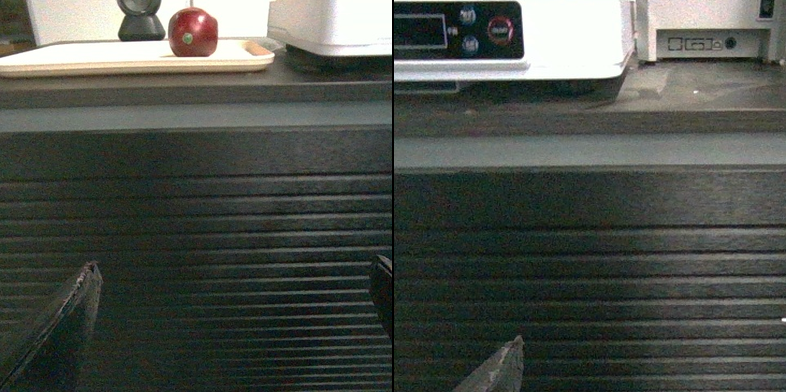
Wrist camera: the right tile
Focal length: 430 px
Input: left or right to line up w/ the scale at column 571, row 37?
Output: Left.
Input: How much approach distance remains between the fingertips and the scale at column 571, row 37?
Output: About 0.253 m.
